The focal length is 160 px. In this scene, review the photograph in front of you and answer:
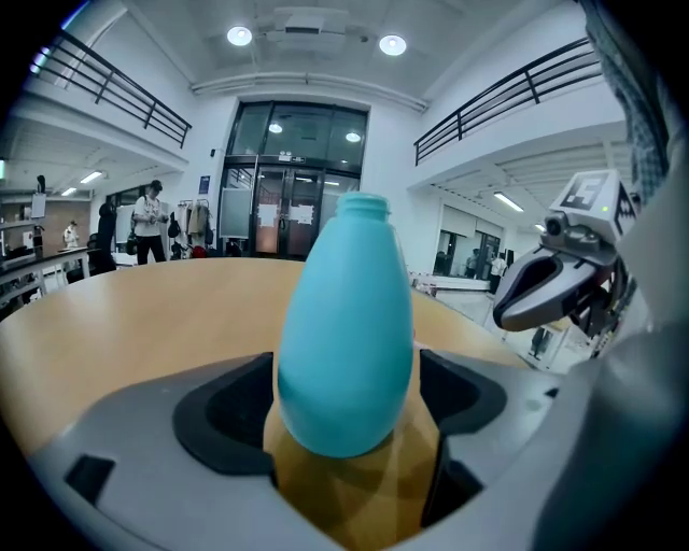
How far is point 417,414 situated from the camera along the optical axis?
97mm

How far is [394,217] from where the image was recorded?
10.419ft

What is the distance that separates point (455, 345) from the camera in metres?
0.196
